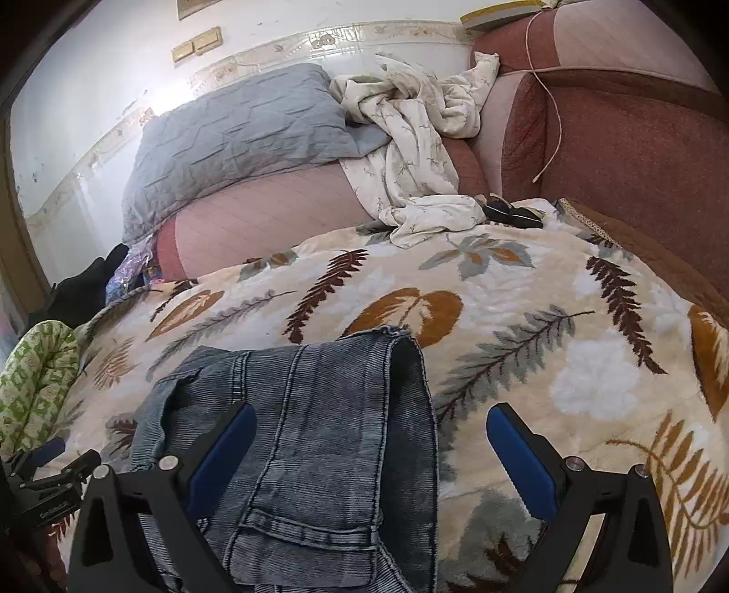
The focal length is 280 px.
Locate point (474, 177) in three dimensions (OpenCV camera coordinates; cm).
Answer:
(23.6, -32.3, 53.8)

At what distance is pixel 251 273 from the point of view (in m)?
0.488

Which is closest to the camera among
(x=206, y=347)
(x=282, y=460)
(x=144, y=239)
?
(x=282, y=460)

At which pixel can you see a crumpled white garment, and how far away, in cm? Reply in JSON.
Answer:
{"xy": [410, 151], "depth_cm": 45.4}

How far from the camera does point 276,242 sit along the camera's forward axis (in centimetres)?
53.6

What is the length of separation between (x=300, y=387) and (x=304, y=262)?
0.339 meters

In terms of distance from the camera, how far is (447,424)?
19.1 centimetres

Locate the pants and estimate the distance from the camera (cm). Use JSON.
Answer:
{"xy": [319, 424], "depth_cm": 16.5}

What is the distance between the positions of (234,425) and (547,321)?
28.2 cm

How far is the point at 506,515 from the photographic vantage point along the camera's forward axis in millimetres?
125

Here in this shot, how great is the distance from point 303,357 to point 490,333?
0.178 meters

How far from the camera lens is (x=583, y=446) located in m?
0.139

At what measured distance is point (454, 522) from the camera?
13.2 centimetres

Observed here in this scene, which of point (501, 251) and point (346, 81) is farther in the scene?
point (346, 81)

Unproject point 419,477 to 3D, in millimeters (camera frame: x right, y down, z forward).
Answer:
(29, 88, 140)

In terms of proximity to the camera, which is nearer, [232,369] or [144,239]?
[232,369]

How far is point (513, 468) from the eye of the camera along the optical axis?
81 mm

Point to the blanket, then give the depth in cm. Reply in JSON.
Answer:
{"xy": [524, 319], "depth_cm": 25.6}

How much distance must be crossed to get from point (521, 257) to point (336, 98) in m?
0.505

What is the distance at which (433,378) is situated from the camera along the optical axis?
23.0 cm
